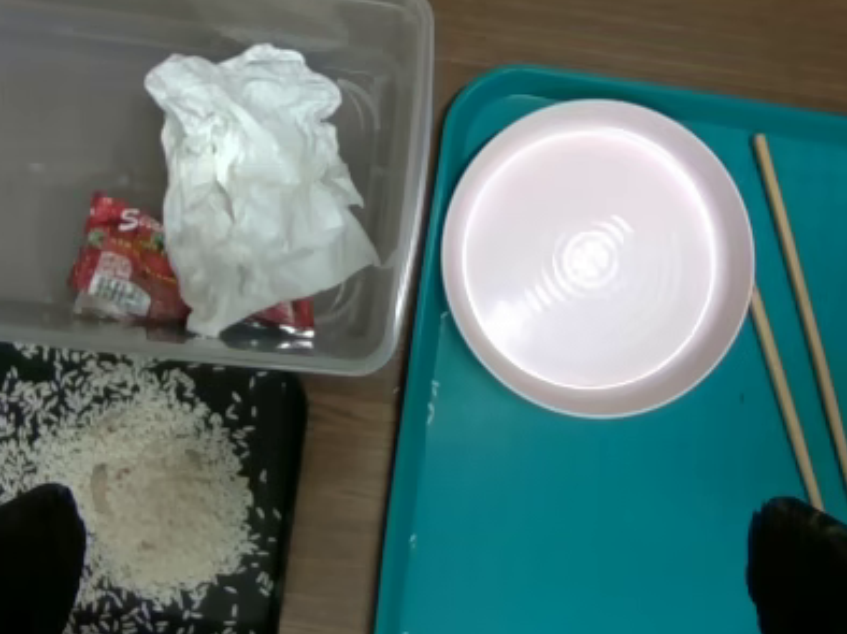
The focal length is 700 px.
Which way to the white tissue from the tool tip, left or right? left
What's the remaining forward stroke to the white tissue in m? approximately 0.275 m
